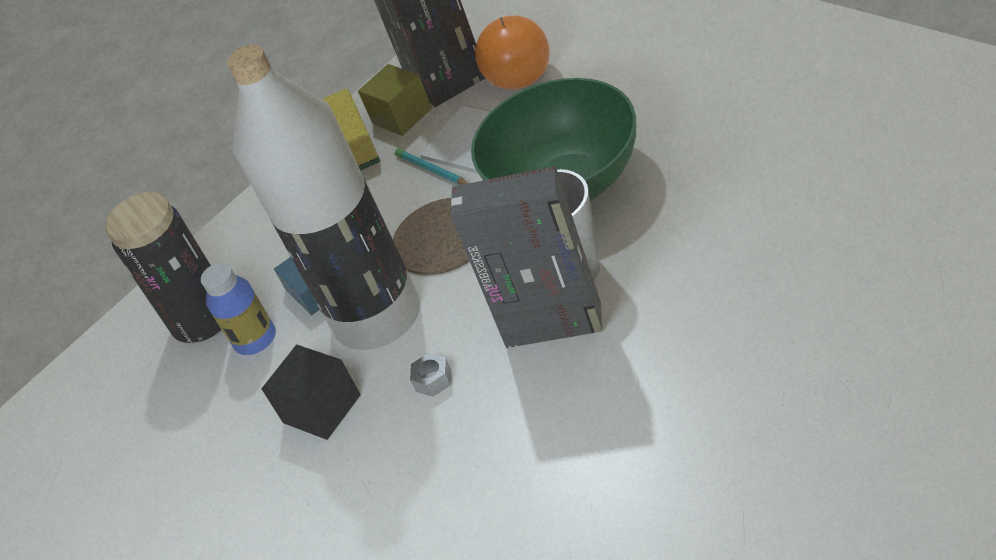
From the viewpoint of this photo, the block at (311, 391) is 118 cm away.
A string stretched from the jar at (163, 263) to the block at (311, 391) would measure 20 cm.
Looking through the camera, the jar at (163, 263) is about 126 cm away.
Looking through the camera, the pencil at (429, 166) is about 141 cm away.
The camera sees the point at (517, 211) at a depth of 110 cm.
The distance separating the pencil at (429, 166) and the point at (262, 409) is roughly 32 cm.
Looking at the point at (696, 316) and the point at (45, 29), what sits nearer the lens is the point at (696, 316).
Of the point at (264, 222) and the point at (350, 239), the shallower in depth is the point at (350, 239).
